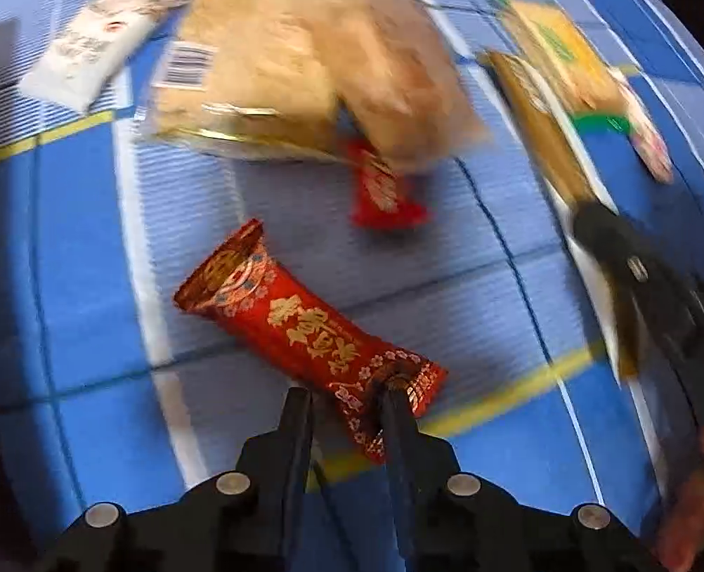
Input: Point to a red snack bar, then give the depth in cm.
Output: <303, 327>, 12.8 centimetres
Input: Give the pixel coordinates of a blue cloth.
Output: <80, 245>
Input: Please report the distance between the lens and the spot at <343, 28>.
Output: Roughly 13.1 centimetres
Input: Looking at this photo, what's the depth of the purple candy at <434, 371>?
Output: I don't see a purple candy.
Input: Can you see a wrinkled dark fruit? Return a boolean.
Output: False
